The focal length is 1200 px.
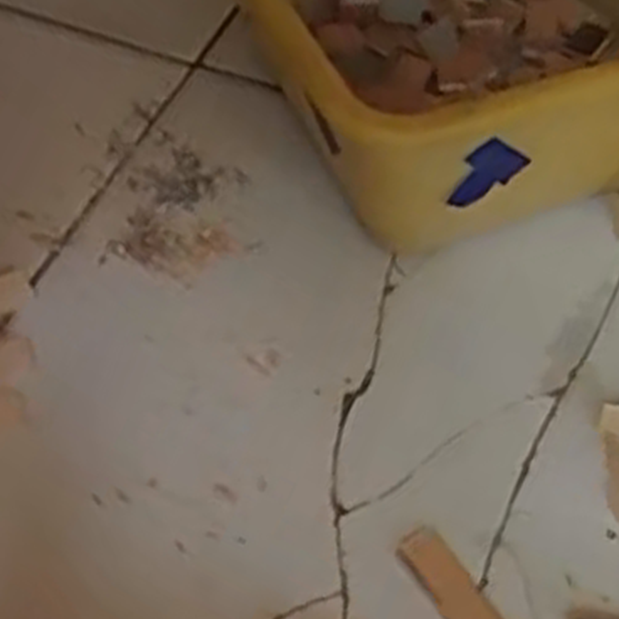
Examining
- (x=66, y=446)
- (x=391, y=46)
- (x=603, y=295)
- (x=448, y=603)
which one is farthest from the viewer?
(x=391, y=46)

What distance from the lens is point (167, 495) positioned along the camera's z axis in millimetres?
514

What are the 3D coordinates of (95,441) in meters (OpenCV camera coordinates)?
(-0.093, 0.058, 0.530)

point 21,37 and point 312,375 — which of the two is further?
point 21,37

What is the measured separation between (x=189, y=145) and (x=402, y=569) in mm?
267

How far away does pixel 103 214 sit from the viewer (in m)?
0.61

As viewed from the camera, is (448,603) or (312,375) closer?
(448,603)

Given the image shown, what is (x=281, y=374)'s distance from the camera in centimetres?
55.4

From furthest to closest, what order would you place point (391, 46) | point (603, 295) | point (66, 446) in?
point (391, 46) > point (603, 295) > point (66, 446)

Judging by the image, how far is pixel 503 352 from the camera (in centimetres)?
56.2

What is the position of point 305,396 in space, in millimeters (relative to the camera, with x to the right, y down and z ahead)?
(-2, 39, 545)

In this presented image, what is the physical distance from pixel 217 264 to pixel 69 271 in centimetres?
7.1

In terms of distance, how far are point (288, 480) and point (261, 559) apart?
3.8 centimetres

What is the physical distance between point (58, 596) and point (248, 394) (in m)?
0.12

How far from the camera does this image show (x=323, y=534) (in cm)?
50.2

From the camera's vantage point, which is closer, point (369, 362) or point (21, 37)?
point (369, 362)

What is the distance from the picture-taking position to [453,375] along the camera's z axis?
0.55 metres

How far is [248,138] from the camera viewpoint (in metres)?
0.64

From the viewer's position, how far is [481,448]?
526 millimetres

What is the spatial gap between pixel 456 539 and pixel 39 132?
32.1cm

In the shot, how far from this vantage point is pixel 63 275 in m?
0.59

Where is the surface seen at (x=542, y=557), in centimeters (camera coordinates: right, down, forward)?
(9.7, 10.4, 49.4)

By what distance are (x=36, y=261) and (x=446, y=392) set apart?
8.29 inches
